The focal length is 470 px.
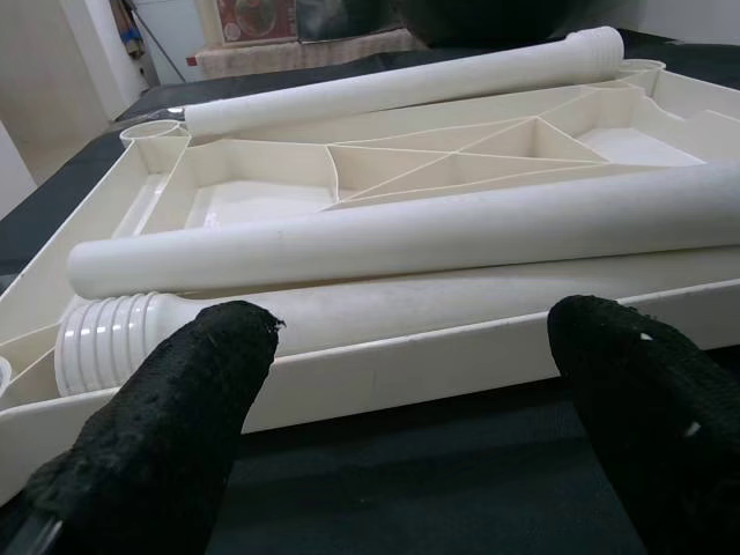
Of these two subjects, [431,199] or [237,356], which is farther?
[431,199]

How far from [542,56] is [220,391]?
1.338 ft

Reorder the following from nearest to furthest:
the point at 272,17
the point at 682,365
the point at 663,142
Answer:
the point at 682,365, the point at 663,142, the point at 272,17

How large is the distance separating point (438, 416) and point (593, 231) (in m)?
0.088

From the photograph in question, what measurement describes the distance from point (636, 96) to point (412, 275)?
32.6 cm

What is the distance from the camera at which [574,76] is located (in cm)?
39.2

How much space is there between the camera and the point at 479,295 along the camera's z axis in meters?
0.171

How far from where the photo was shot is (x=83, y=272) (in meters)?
0.172

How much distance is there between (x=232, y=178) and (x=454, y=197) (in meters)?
0.240

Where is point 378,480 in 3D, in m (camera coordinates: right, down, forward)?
(0.001, 0.068, 0.156)

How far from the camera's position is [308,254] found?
0.553ft

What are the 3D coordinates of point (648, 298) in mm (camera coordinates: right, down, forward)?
(92, 7, 156)

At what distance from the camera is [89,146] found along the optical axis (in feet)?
1.608

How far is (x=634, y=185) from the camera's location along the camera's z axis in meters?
0.166

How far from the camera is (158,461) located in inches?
2.31

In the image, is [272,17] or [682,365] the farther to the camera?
[272,17]

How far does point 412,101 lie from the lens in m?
0.379

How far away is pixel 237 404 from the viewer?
81 mm

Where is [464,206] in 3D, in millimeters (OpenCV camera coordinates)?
(32, -26, 169)

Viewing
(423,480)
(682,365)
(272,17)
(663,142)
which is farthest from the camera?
(272,17)

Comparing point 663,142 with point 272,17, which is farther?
point 272,17

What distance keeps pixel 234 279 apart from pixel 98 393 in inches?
2.24

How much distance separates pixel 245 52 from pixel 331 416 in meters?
0.953
